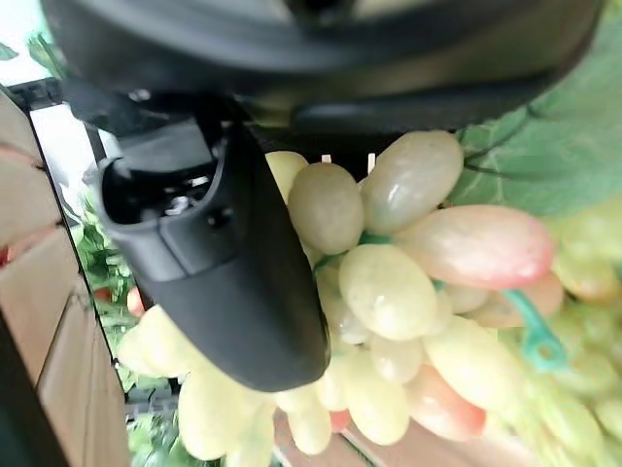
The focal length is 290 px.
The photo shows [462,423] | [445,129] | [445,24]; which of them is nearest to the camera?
[445,24]

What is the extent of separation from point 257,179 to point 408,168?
4.4 cm

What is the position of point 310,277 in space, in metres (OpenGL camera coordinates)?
(0.000, -0.010, -0.081)

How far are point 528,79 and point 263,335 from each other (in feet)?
0.242

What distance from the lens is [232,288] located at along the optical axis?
0.061m

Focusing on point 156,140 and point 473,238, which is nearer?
point 156,140

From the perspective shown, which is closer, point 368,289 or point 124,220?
point 124,220

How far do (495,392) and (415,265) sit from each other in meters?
0.049

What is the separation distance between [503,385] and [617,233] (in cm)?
10.6

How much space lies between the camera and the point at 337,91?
0.053m

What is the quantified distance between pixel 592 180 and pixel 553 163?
0.015 meters

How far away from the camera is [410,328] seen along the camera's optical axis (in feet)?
0.265

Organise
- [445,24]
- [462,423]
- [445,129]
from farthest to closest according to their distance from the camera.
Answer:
1. [462,423]
2. [445,129]
3. [445,24]

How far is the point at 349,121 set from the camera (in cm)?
6.1

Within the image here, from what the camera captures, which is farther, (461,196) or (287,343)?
(461,196)

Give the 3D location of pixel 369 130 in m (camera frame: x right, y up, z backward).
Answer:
(0.013, 0.024, -0.064)

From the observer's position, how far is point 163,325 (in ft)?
0.285

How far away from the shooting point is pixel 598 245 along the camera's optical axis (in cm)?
14.0

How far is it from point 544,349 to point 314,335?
0.109 metres

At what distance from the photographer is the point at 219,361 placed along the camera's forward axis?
7.6 centimetres

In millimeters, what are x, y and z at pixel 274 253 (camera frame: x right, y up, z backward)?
(-8, -3, -64)

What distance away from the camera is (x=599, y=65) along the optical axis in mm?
86

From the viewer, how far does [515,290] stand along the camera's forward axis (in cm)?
9.5
